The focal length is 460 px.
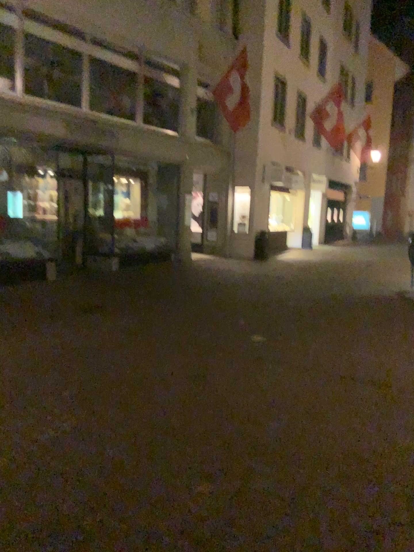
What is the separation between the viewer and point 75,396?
13.5 feet

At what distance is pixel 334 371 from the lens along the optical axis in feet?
14.6

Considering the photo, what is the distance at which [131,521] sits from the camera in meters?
2.37

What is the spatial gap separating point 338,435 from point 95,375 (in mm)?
2543

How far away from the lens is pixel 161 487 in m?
2.65

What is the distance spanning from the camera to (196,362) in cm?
492

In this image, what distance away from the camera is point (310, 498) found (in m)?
2.48

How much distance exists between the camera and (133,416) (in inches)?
143

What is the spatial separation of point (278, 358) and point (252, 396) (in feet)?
3.53

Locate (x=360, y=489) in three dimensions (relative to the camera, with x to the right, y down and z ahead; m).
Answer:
(0.85, 1.22, 2.54)

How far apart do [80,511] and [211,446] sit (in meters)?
0.96

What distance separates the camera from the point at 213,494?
8.42ft

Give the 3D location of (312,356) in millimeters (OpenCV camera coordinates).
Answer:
(1150, 927, 4938)

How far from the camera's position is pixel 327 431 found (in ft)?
10.6

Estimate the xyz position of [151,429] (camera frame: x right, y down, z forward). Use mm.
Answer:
(-410, 1182, 3396)
